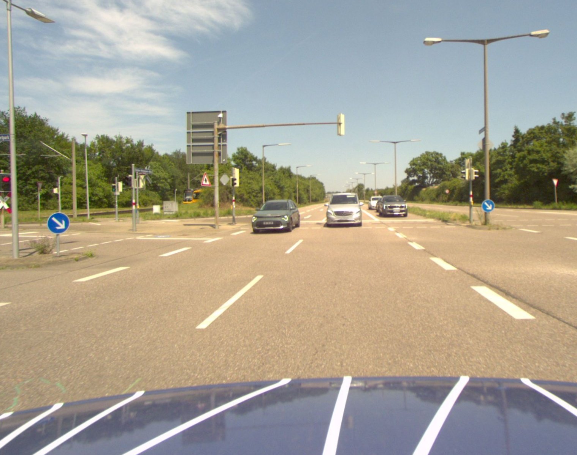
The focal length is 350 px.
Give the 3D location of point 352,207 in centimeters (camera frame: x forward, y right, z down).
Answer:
(1936, 380, -118)

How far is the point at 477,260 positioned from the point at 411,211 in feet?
77.7

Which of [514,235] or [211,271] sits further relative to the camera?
[514,235]

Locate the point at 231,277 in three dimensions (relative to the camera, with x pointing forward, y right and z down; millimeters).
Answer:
(8073, -1160, 1079)

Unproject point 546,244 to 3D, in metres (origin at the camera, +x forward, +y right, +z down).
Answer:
(9.49, 7.97, 0.56)

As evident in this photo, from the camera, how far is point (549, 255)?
7.84m

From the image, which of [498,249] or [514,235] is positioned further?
[514,235]

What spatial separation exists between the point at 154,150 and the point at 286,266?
77.8 meters

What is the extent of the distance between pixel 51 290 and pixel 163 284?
84.9 inches

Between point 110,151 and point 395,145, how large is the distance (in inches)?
2038

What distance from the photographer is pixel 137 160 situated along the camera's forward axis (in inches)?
2810

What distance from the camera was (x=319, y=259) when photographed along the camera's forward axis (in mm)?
9613

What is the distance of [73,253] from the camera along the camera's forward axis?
43.7 feet

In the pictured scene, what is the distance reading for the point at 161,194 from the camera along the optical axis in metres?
76.0

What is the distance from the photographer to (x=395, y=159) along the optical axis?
43.4 m

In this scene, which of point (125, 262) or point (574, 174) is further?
point (574, 174)

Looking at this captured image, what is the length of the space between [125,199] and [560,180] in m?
61.8

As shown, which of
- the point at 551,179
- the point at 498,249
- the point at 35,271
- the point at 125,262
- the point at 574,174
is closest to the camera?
the point at 498,249

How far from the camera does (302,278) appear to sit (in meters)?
7.44

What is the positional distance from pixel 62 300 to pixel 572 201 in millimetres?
41314

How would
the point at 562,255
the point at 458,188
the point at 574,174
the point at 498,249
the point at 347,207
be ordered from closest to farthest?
the point at 562,255, the point at 498,249, the point at 347,207, the point at 574,174, the point at 458,188

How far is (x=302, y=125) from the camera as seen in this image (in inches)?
730

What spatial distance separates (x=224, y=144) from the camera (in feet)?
66.1
